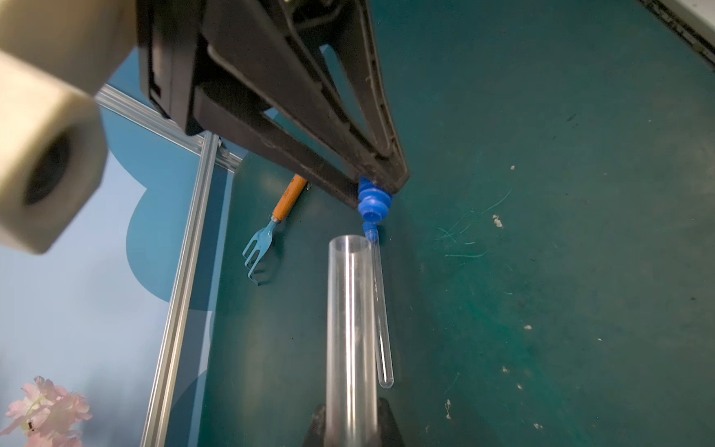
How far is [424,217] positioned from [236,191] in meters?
0.57

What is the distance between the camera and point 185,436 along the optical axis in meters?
0.44

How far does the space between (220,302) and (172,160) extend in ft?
1.16

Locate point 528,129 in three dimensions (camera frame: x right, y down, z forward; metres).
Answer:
(0.135, -0.068, 0.230)

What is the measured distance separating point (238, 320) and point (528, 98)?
1.604ft

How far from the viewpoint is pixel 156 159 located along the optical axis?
63.4 cm

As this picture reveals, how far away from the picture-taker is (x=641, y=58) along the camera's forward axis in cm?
19.6

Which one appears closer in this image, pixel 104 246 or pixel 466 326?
pixel 466 326

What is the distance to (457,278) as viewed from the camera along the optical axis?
0.23 meters

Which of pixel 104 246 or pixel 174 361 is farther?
pixel 104 246

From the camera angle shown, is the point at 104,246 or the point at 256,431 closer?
the point at 256,431

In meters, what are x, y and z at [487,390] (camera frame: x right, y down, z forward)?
(0.089, 0.107, 0.182)

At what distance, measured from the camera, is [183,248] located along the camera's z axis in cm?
55.0

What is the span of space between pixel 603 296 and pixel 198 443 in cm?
58.8

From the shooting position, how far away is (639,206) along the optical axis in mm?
167

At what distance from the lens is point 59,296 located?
1.384 ft

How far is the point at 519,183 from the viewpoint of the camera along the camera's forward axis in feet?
0.72
